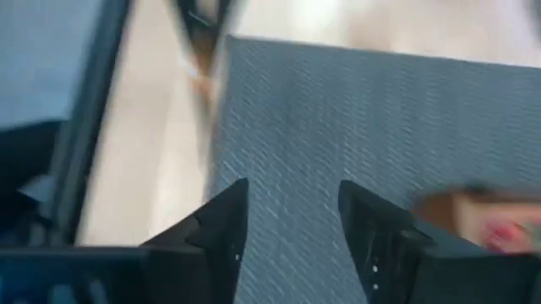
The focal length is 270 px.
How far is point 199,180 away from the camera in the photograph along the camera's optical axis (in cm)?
20.0

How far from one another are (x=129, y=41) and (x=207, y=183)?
0.477 ft

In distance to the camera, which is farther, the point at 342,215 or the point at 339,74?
the point at 339,74

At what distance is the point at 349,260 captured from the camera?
185 mm

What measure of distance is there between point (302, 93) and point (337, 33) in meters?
0.07

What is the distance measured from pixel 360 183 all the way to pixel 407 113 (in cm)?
7.3

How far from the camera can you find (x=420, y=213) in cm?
19.7

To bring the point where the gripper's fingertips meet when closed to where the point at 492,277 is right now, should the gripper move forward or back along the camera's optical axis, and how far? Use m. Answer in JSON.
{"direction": "back", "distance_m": 0.070}

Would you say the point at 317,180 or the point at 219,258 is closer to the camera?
the point at 219,258

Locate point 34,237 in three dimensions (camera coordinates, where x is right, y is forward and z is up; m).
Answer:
(-0.160, 0.185, -0.058)

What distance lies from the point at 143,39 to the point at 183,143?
0.347 ft

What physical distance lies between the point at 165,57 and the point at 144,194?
0.12 m

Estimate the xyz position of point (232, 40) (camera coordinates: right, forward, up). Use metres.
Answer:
(-0.033, 0.237, 0.097)

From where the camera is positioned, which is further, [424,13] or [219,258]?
[424,13]

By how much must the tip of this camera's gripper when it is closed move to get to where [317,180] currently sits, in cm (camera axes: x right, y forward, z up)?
(2.4, 9.3, -0.2)

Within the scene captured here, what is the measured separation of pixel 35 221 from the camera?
18.9cm

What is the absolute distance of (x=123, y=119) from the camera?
21.4 centimetres

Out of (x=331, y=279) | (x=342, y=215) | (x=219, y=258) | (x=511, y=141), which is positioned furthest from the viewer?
(x=511, y=141)

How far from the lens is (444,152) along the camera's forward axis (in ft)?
0.69

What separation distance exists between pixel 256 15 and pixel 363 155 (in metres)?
0.15

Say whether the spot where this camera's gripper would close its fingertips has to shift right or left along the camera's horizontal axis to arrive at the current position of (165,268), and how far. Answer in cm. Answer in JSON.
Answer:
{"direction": "left", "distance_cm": 2.7}

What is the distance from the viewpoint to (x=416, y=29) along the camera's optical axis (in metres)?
0.25

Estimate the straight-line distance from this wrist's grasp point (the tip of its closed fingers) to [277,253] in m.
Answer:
0.09

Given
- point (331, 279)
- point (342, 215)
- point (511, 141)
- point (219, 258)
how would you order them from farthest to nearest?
1. point (511, 141)
2. point (331, 279)
3. point (342, 215)
4. point (219, 258)

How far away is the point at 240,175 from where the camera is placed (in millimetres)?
201

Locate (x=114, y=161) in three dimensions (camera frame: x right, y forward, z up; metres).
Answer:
(-0.115, 0.204, -0.007)

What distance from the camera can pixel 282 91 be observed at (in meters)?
0.22
